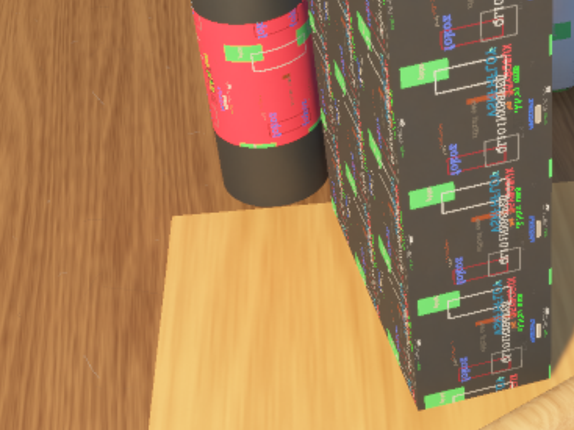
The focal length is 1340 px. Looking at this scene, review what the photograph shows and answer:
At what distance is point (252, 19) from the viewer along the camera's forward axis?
653 millimetres

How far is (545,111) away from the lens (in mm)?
514

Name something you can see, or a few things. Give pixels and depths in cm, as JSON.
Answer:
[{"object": "box", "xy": [432, 78], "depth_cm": 49.3}, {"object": "bottle", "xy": [251, 3], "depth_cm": 64.7}]

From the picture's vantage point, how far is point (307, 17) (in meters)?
0.675

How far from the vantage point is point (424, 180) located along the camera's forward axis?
1.711ft

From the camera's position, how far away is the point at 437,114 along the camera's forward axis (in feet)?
1.653

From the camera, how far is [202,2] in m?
0.657
